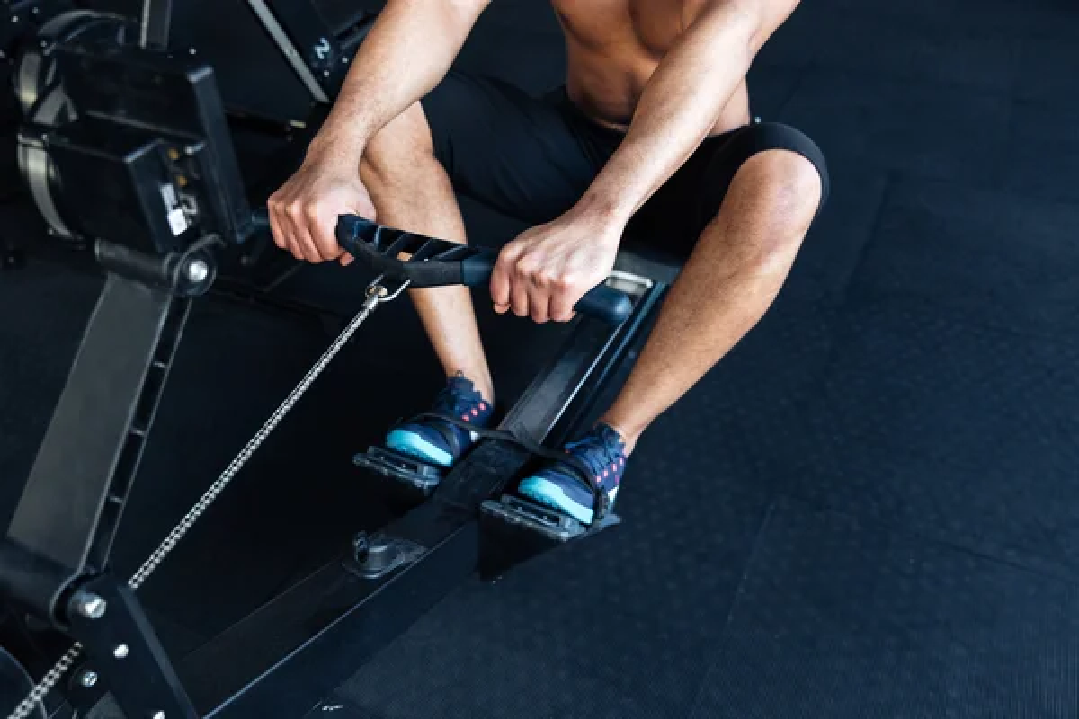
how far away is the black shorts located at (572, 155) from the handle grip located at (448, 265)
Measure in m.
0.71 m
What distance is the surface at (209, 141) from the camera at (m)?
1.54 m
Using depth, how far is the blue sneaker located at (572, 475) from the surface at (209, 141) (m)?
0.90 m
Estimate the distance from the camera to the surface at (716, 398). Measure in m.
2.57 m
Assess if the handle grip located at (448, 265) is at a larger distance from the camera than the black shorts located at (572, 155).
no
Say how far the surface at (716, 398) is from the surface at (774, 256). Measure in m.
0.50 m
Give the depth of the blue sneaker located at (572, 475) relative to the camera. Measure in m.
2.24 m
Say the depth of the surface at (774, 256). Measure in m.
2.12 m
